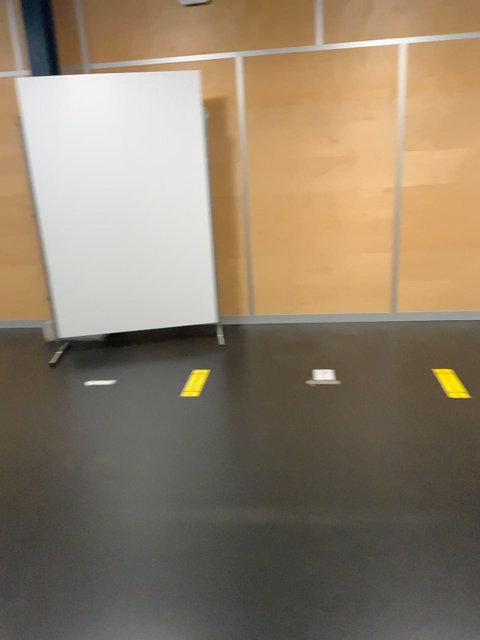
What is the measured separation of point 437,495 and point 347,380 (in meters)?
1.16

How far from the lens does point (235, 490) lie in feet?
7.63

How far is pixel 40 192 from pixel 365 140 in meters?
2.39

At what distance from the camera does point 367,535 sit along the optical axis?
6.61 ft

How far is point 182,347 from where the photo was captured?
402 cm

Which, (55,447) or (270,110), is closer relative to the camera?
(55,447)

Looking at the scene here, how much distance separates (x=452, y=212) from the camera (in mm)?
4051

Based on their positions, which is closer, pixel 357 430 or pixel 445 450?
pixel 445 450

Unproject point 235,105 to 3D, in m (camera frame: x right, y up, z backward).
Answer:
(-0.03, 1.56, -3.99)

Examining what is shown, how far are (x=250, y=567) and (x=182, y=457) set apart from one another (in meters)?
0.80

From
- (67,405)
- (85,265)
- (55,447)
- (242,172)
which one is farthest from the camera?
(242,172)

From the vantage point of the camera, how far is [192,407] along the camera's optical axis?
122 inches

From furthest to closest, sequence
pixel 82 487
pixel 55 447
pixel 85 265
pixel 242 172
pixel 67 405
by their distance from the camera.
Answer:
pixel 242 172 → pixel 85 265 → pixel 67 405 → pixel 55 447 → pixel 82 487

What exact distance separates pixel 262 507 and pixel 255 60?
3.13 m

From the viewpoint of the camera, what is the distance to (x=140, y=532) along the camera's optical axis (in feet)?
6.88

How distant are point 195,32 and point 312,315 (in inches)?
91.6

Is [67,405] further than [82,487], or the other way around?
[67,405]

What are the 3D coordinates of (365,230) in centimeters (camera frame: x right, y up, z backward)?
(99, 65, -416)

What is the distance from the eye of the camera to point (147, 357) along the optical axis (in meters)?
3.87

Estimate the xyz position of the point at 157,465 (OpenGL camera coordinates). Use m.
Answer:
(-0.39, -0.73, -2.54)

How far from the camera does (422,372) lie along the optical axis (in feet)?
11.0

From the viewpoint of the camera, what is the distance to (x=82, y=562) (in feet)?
6.45

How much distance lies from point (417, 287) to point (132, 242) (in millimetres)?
2259
